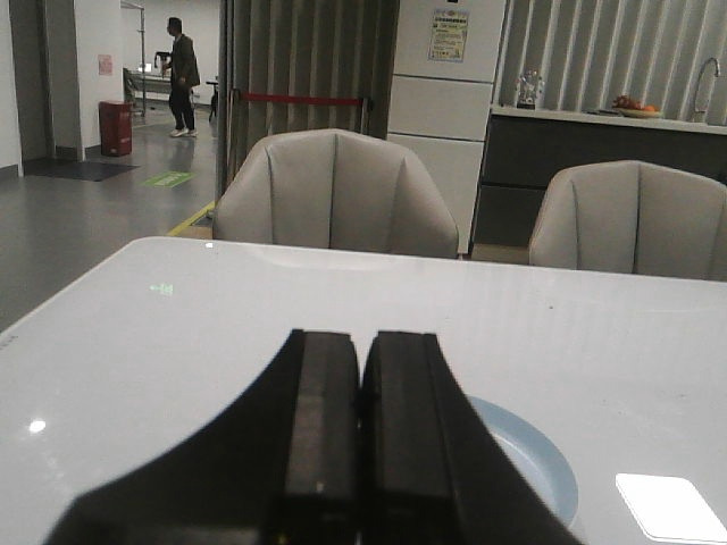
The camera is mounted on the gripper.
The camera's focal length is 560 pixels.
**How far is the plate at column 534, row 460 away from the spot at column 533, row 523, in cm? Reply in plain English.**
A string stretched from the plate at column 534, row 460 to the spot at column 533, row 523 would measure 41.5 centimeters.

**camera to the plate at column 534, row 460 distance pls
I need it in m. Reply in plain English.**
The distance from the camera to the plate at column 534, row 460 is 0.444 meters.

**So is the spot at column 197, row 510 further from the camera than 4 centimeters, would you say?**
Yes

